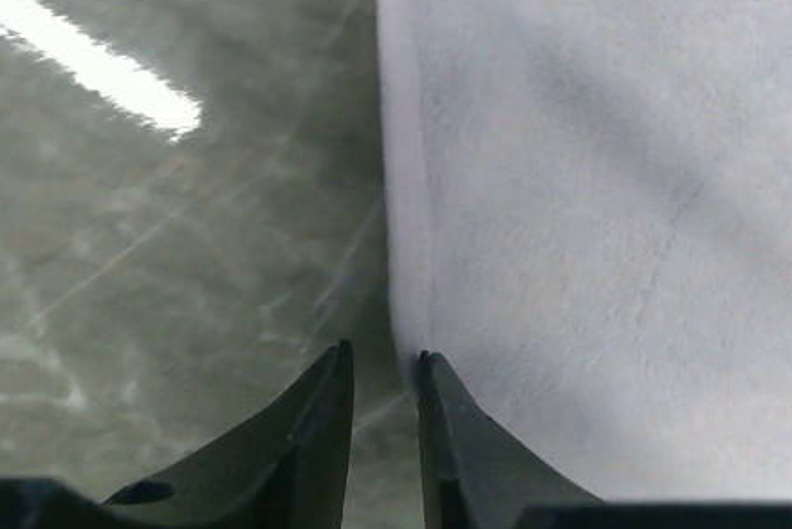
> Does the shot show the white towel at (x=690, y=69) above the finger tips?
yes
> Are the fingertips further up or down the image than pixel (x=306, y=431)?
up
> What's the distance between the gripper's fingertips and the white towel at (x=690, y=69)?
8.6 centimeters
